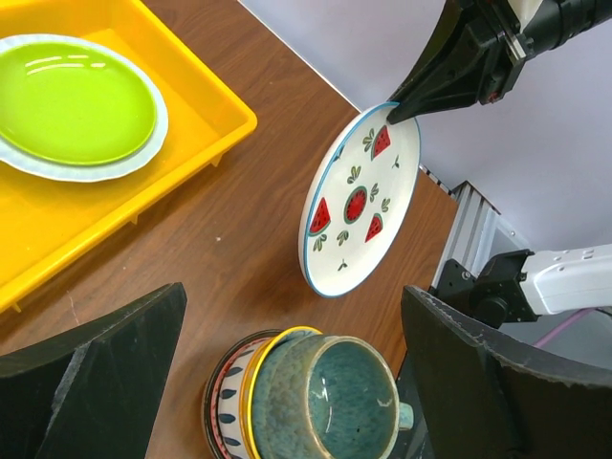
Operator: Would you say point (237, 331) or point (312, 85) is farther from the camera?
1) point (312, 85)
2) point (237, 331)
Robot: 1
Operator: Point (483, 188) is less than 10 in from camera, true?
1) No
2) Yes
Robot: 1
Operator: What's the camera depth reading for point (75, 269)?
1) 7 in
2) 14 in
Robot: 2
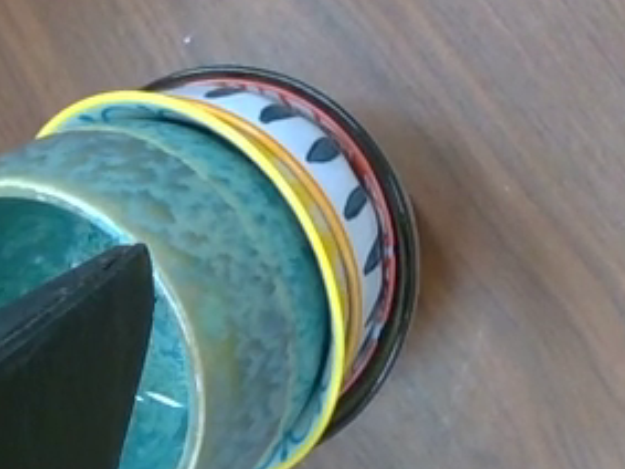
Operator: Would you say point (277, 175) or point (526, 386) is farther from the camera?
1) point (526, 386)
2) point (277, 175)
Robot: 1
Operator: Point (193, 151) is less than 5 in from camera, true?
1) Yes
2) No
Robot: 2
Operator: What's the camera depth reading for point (330, 394)?
1) 4 in
2) 9 in
3) 6 in
4) 14 in
Robot: 2
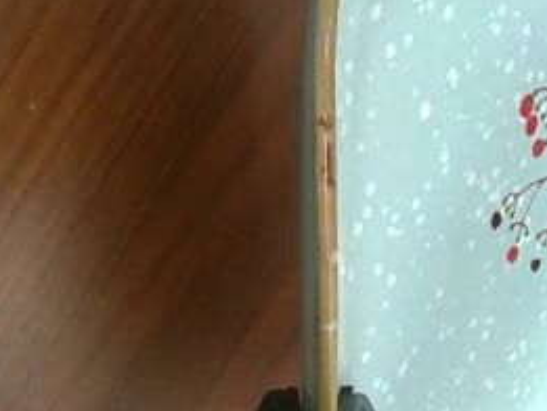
Operator: Would you say point (76, 198) or point (424, 95) is farther from the camera?
1) point (424, 95)
2) point (76, 198)
Robot: 2
Operator: Point (258, 168) is less than 6.1 in from camera, true?
1) No
2) Yes
Robot: 1
Operator: What's the camera depth reading for point (158, 277)?
1) 3 in
2) 5 in
3) 10 in
Robot: 3
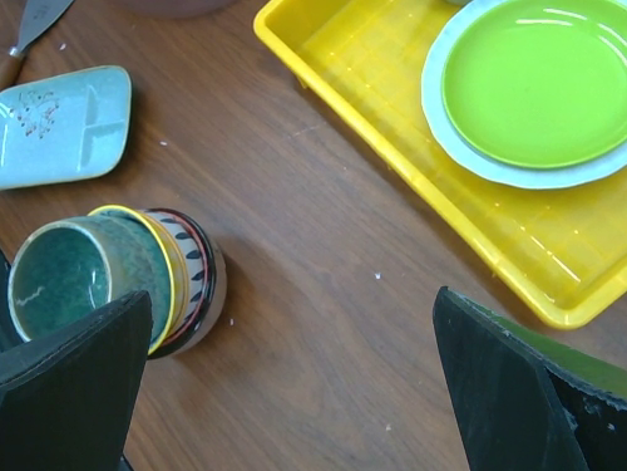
Operator: Would you say point (30, 135) or point (577, 3) is farther from the camera?
1) point (30, 135)
2) point (577, 3)
Robot: 1
Operator: Point (490, 423) is less than 7 in from camera, true?
1) No
2) Yes
Robot: 2
Operator: What's the camera depth reading for point (183, 305)?
1) 7 in
2) 14 in
Robot: 2
